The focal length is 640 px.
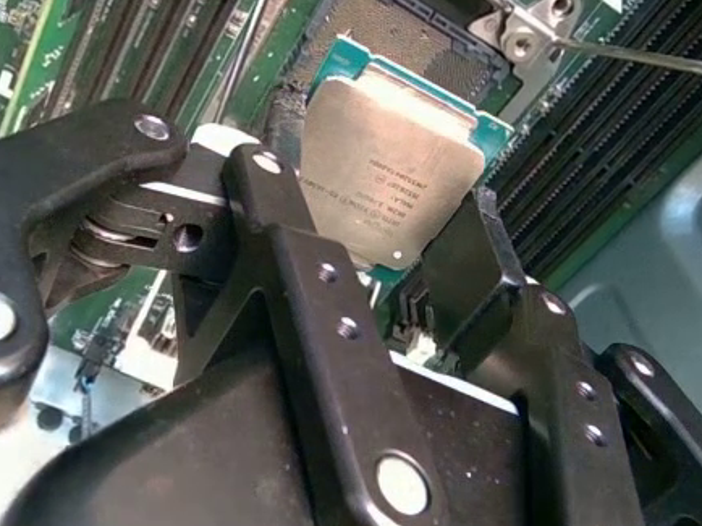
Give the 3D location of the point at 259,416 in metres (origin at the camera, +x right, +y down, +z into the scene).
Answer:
(-0.010, 0.016, 0.068)

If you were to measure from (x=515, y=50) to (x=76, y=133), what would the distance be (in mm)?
114

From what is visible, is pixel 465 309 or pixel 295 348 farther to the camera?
pixel 465 309

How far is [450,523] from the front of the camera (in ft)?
0.232

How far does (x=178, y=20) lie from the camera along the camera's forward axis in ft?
0.518

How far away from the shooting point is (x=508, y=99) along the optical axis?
0.175 meters

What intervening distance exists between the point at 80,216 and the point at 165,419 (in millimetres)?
39

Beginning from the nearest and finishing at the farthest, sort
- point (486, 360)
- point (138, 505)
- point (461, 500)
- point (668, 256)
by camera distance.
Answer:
point (138, 505)
point (461, 500)
point (486, 360)
point (668, 256)

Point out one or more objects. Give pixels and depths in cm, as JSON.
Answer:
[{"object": "cpu", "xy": [395, 167], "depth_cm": 14.5}]

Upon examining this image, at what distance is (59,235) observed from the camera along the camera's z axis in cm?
8.4

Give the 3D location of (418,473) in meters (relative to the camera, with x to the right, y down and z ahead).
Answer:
(0.007, 0.021, 0.065)

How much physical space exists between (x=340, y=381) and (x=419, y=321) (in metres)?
0.145

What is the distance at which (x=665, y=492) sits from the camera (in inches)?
4.08

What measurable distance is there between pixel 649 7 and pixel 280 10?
0.307 feet

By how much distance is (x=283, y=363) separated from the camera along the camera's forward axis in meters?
0.075

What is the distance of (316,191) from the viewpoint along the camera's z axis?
0.148m

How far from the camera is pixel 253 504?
0.060 metres

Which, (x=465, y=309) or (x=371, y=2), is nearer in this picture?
(x=465, y=309)
